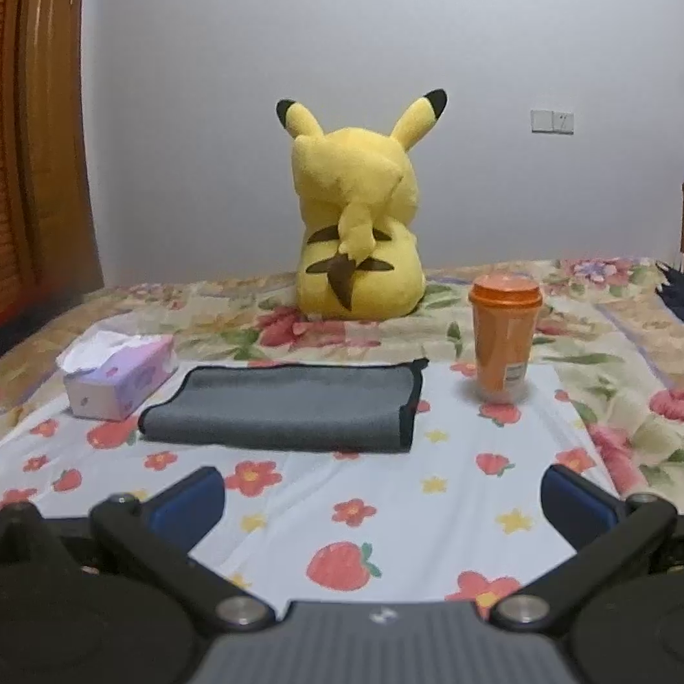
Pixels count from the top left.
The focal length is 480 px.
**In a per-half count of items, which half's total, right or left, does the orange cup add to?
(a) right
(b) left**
a

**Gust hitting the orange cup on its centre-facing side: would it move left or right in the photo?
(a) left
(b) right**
b

